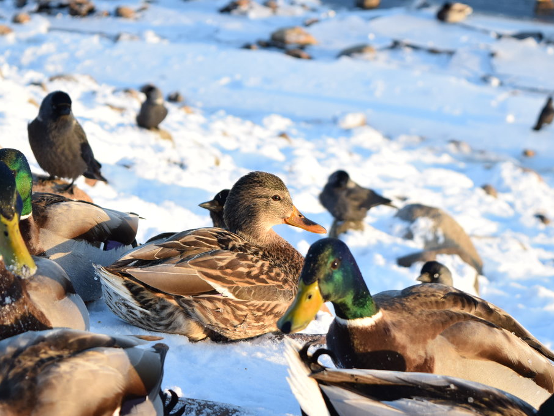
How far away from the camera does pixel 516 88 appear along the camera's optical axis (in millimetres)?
12339

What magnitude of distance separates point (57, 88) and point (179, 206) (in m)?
3.81

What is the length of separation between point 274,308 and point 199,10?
13381 millimetres

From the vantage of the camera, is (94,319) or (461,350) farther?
(94,319)

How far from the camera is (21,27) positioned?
44.7 ft

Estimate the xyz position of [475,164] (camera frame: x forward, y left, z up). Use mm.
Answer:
(9703, -2673, 580)

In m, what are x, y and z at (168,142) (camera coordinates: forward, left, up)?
(8.09, 1.20, 0.72)

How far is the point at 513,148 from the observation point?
1038 centimetres

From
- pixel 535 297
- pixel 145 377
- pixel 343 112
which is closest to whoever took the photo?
pixel 145 377

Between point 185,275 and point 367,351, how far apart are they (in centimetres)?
102

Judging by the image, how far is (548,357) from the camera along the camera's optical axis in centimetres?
308

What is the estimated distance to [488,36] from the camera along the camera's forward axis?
14876mm

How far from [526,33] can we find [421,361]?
544 inches

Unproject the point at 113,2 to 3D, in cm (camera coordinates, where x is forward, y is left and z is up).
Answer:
(1652, 369, 463)

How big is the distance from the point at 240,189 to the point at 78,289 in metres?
1.03

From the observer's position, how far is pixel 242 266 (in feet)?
11.6

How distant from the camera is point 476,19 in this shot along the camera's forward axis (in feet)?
52.6

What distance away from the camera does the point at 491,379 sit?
2837mm

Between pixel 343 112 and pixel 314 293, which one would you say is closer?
pixel 314 293

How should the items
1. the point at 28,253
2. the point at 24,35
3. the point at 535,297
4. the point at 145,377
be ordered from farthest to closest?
the point at 24,35
the point at 535,297
the point at 28,253
the point at 145,377

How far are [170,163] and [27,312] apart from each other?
15.9 ft

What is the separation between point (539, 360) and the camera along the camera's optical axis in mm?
2909

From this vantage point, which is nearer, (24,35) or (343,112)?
(343,112)
